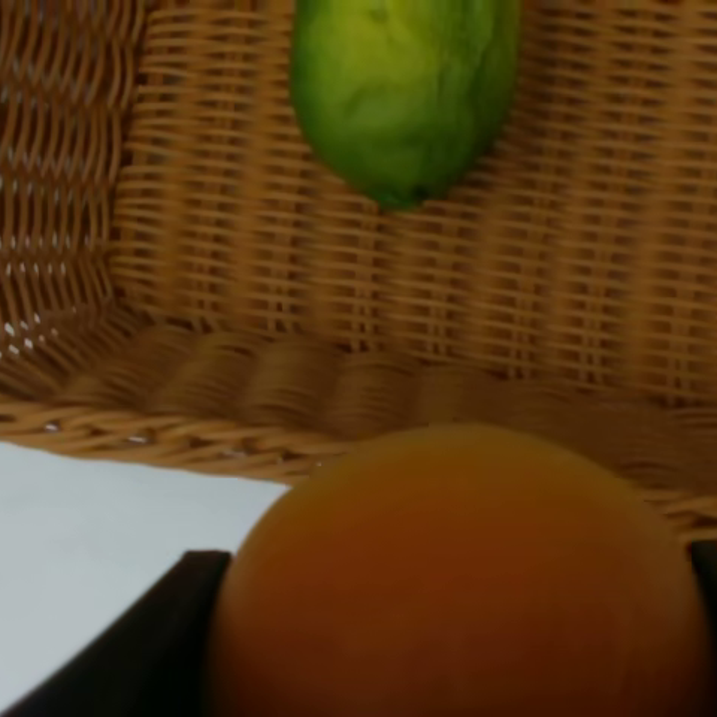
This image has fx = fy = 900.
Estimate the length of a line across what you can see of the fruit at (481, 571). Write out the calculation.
Real span ≈ 5.2 cm
Edges: (229, 571), (690, 571)
Apparent span = 690 − 229 = 461 px
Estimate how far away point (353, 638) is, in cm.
8.8
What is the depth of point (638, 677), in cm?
8.9
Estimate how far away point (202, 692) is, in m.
0.102
